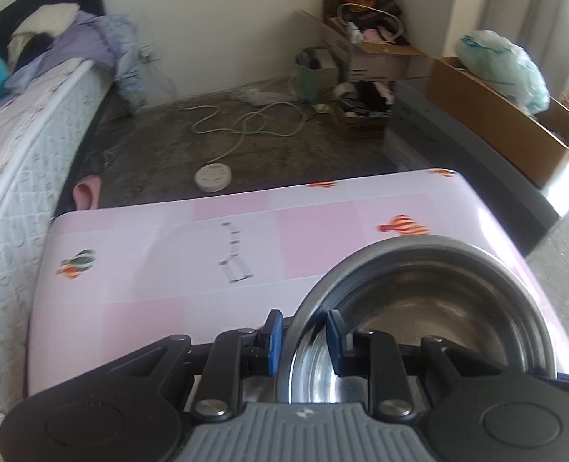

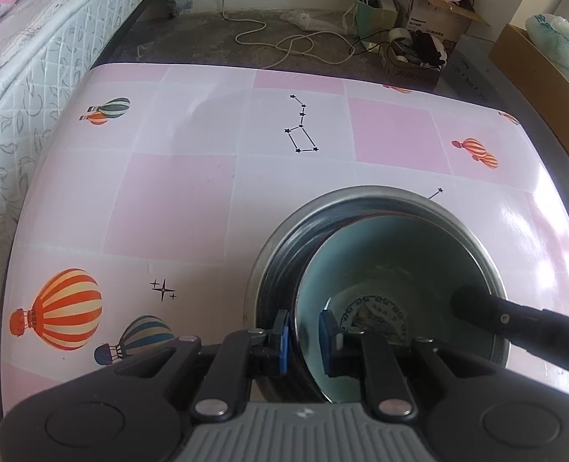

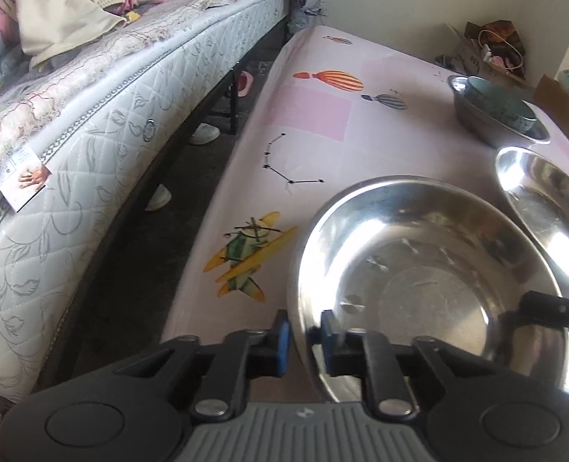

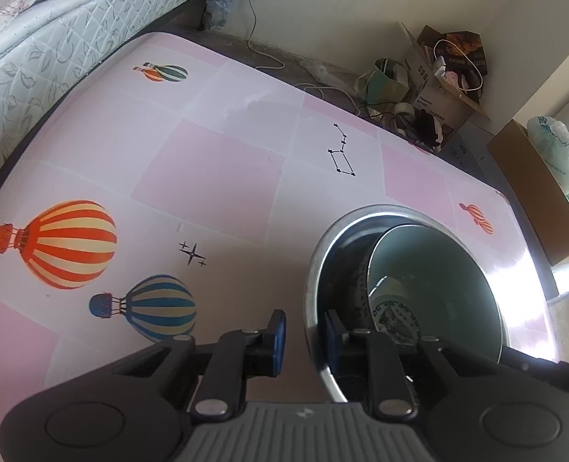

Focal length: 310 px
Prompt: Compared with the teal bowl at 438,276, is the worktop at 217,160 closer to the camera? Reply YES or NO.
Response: NO

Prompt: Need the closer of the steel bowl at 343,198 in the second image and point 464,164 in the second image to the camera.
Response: the steel bowl at 343,198 in the second image

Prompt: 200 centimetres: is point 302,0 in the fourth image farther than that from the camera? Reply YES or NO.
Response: NO

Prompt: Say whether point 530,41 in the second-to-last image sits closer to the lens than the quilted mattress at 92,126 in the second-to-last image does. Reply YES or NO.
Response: NO

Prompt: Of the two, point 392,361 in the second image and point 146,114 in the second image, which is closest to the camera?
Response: point 392,361 in the second image

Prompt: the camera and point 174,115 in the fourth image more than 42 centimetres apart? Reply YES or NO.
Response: NO

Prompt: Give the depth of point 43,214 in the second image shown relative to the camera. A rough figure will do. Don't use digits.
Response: twenty-two centimetres

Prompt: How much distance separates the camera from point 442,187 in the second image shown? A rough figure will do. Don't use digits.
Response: twenty-six centimetres

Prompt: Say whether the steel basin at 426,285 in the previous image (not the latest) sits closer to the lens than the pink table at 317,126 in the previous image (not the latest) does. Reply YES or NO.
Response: YES

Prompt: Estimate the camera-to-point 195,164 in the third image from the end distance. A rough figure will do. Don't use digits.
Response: twenty-five centimetres

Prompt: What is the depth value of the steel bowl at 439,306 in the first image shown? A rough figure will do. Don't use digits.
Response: sixteen centimetres

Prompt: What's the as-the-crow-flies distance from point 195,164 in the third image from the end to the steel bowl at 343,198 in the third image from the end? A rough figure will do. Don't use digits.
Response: thirteen centimetres

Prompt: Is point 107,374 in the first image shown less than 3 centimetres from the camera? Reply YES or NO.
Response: NO

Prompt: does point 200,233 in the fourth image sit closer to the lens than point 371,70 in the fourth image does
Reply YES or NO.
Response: YES

